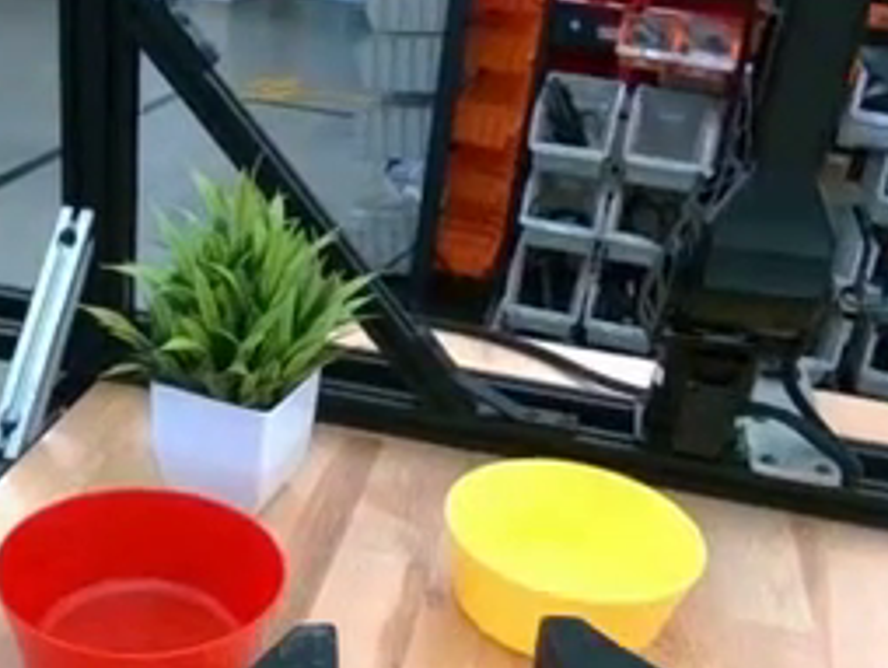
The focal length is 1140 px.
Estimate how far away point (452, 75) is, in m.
2.38
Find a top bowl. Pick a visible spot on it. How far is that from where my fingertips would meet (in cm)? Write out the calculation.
Where the fingertips would meet: pixel (427, 663), depth ≈ 10.9 cm
Top bowl: pixel (578, 547), depth ≈ 54.8 cm
Ahead = object depth − fingertip depth = 54.8 − 10.9 = 43.9 cm
Right of the fingertips ≈ 11.5 cm
Down from the fingertips ≈ 1.9 cm
Straight-line distance = √(ahead² + right² + down²) = √(43.9² + 11.5² + 1.9²) = 45.4 cm
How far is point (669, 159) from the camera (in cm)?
206.4
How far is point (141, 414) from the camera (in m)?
0.67
